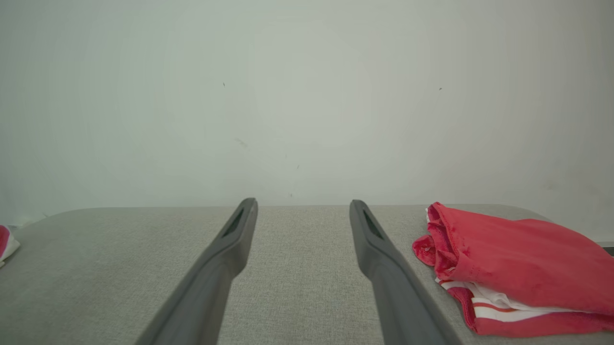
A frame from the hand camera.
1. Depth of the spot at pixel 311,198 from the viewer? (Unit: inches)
28.3 inches
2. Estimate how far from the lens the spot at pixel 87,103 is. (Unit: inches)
27.1 inches
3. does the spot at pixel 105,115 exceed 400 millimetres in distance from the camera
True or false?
True
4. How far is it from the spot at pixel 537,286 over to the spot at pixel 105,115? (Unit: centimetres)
98.9 centimetres
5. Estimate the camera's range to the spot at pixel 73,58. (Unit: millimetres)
642 millimetres
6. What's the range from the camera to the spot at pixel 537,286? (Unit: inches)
7.9 inches
